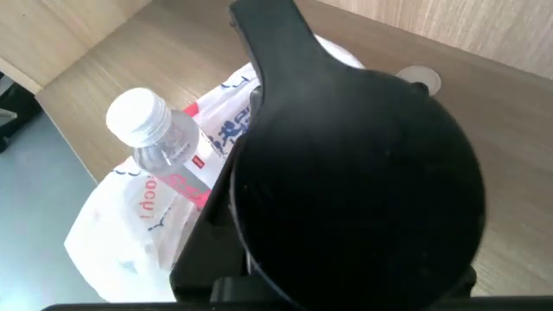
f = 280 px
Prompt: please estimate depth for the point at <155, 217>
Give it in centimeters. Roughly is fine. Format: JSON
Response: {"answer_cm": 31}

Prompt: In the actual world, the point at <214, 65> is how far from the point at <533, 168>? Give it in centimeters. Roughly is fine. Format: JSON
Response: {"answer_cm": 36}

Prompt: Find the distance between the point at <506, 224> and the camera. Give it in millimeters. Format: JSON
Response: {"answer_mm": 218}

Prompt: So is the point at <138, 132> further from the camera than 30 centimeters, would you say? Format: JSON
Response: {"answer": false}

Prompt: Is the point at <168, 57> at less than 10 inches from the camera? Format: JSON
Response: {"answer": false}

